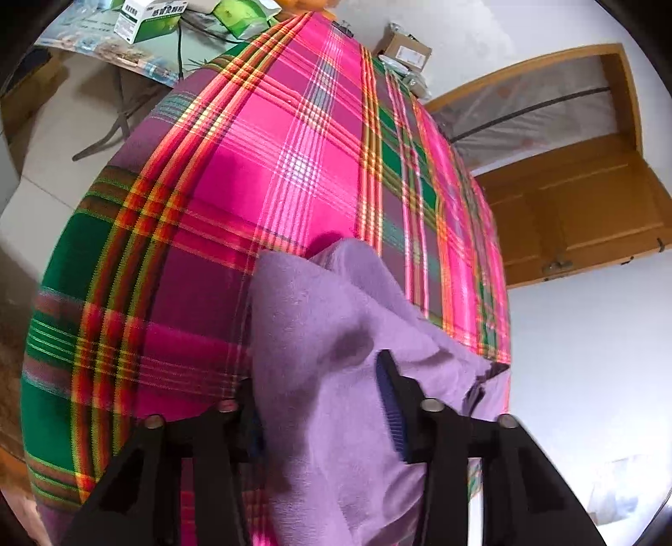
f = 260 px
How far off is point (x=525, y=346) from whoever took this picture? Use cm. 117.6
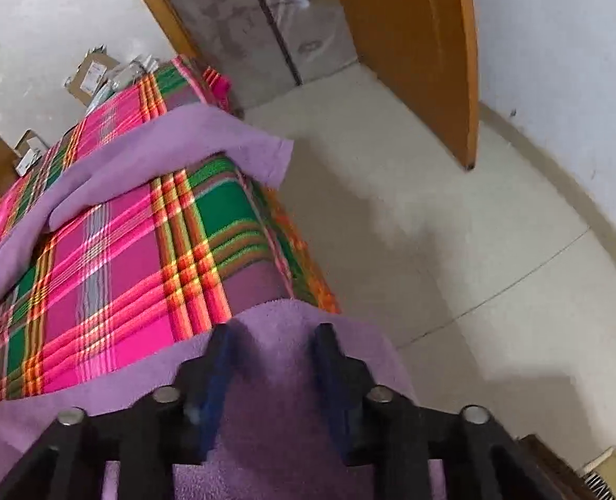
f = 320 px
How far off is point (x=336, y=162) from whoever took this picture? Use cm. 120.5
